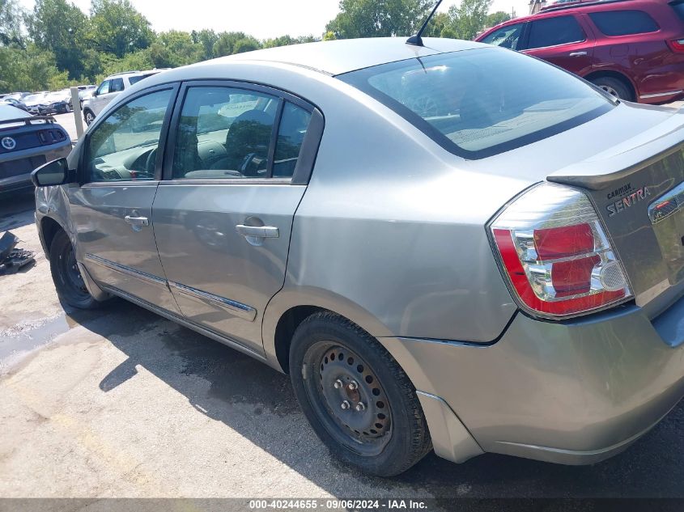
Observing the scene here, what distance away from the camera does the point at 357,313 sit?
6.53ft

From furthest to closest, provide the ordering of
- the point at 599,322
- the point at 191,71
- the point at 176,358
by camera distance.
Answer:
the point at 176,358
the point at 191,71
the point at 599,322

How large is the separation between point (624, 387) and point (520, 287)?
16.7 inches

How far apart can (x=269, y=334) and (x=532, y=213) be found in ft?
4.40

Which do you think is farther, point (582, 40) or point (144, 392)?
point (582, 40)

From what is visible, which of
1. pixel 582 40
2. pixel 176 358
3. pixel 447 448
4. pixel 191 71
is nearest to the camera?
pixel 447 448

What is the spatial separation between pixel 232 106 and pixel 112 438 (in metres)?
1.76

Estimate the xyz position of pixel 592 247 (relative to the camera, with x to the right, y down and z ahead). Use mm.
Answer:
(735, -26, 1650)

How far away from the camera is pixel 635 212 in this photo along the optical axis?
1733mm

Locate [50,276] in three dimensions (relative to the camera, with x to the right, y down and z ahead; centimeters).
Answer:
(-278, 19, 539)

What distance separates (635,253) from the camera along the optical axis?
5.64 ft

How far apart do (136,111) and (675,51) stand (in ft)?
23.0

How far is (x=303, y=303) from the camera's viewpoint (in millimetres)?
2229

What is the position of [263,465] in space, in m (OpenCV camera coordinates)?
(-0.35, 0.94, 2.54)

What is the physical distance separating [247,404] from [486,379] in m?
1.63

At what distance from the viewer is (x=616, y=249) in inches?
65.8

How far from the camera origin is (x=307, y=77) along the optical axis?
2.38m

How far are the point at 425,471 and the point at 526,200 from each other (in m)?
1.30

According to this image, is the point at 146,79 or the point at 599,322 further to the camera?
the point at 146,79

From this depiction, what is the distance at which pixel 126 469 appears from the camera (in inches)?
103

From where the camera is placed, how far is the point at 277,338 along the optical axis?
2523 millimetres

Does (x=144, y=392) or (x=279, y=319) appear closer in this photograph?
(x=279, y=319)

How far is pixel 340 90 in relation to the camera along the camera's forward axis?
7.41 ft
